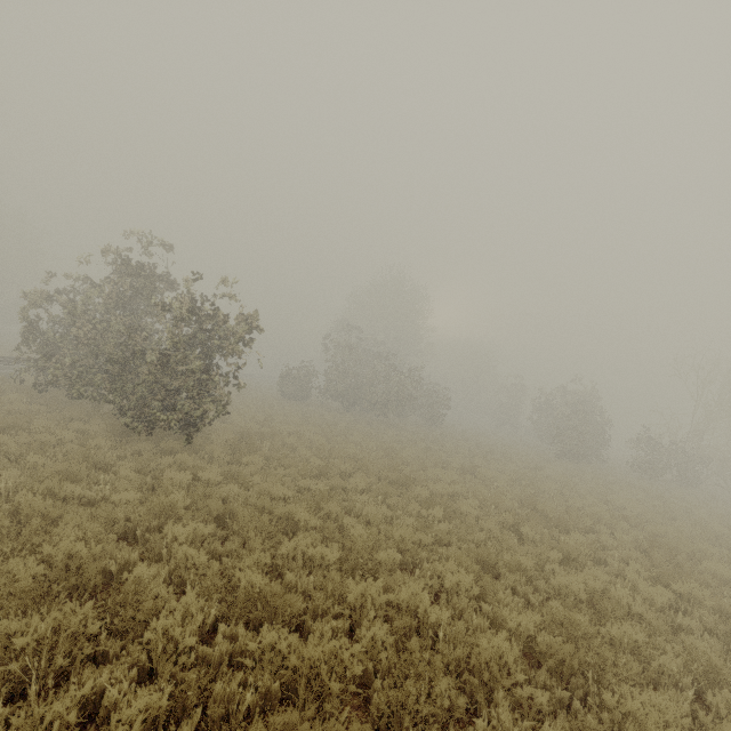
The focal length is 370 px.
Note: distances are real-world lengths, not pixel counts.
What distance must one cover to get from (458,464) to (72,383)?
16.7 m

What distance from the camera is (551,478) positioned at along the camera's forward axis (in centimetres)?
1922

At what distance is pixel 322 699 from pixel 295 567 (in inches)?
89.4

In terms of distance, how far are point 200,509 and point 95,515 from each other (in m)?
1.87

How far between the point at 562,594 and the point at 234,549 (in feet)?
20.6

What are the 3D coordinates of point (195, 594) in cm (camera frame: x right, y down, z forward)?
(-239, 322, 514)

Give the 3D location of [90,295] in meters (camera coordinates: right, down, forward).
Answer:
(-9.69, -2.48, 12.90)

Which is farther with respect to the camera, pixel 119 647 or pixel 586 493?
pixel 586 493

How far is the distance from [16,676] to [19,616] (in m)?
0.77

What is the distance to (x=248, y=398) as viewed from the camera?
27703 millimetres

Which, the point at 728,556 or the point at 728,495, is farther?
the point at 728,495

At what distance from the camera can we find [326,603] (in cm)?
528

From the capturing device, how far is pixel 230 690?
3688mm

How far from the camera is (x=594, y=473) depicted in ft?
77.4

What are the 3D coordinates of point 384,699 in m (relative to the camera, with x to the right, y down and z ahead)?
(0.20, 3.62, 3.96)

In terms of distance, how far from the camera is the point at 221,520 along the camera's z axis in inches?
294

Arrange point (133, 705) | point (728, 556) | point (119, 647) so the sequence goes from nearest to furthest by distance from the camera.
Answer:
point (133, 705), point (119, 647), point (728, 556)

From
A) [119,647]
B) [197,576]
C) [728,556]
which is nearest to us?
[119,647]

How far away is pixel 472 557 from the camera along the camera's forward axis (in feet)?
24.7

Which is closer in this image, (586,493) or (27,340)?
(27,340)

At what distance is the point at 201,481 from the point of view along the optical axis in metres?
9.20
